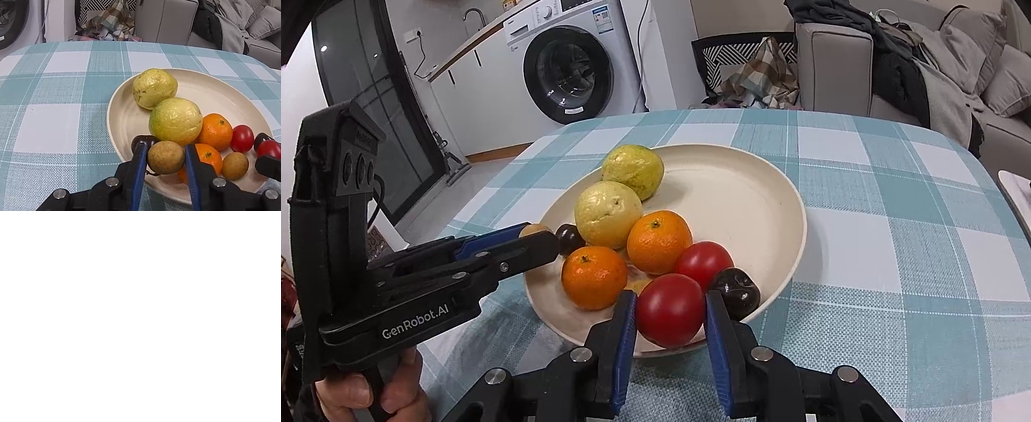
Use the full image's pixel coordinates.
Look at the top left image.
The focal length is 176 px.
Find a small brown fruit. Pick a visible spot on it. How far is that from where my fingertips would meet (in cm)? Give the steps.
Where the fingertips would meet: pixel (165, 148), depth ≈ 13.1 cm
Small brown fruit: pixel (166, 157), depth ≈ 11.2 cm
Forward = object depth - fingertip depth = 11.2 - 13.1 = -1.9 cm
Right of the fingertips ≈ 0.1 cm
Down from the fingertips ≈ 0.1 cm
Total distance = √(forward² + right² + down²) = √((-1.9)² + 0.1² + 0.1²) = 1.9 cm
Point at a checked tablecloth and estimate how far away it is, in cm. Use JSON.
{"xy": [37, 124], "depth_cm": 16.1}
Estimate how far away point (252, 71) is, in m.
0.400
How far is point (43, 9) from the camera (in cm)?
72.2
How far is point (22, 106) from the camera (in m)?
0.171
